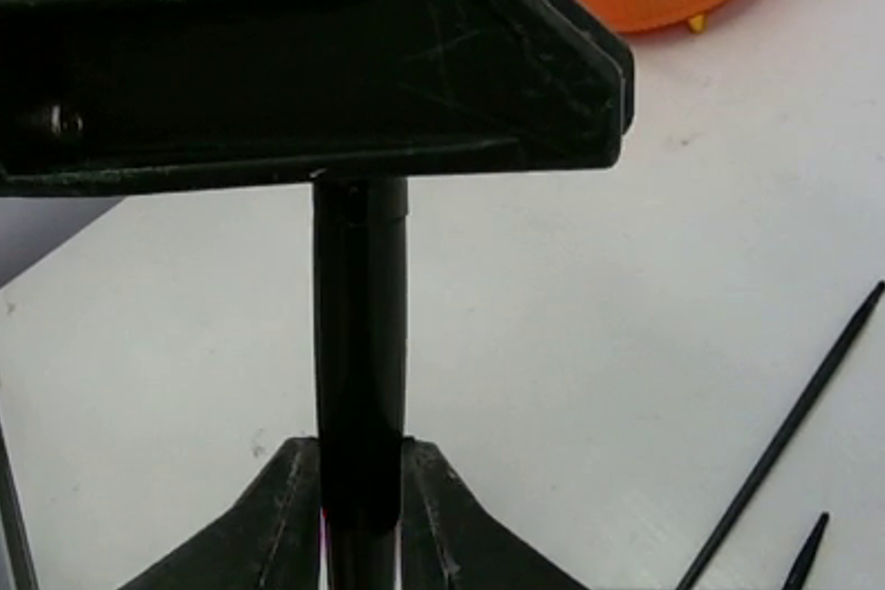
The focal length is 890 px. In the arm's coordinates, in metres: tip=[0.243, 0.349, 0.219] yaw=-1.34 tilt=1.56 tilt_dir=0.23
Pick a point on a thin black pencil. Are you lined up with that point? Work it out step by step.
Thin black pencil: pixel (818, 384)
Where the gripper would land, going straight down: (359, 458)
Offset right in the picture ~ 0.108 m
Offset up in the picture ~ 0.132 m
Picture right, in the arm's axes = (cos(yaw), sin(yaw)) = (cos(-1.34), sin(-1.34)) = (0.229, -0.973)
Picture up, in the arm's axes = (-sin(yaw), cos(yaw)) = (0.973, 0.229)
Move = offset right * picture right + offset up * picture up = 0.108 * (0.229, -0.973) + 0.132 * (0.973, 0.229) = (0.153, -0.075) m
Target = tip + move = (0.243, 0.349) + (0.153, -0.075) = (0.396, 0.274) m
Length of the move = sqrt(0.153**2 + (-0.075)**2) = 0.170 m
Lined up (within 0.02 m)? 0.170 >= 0.02, so no
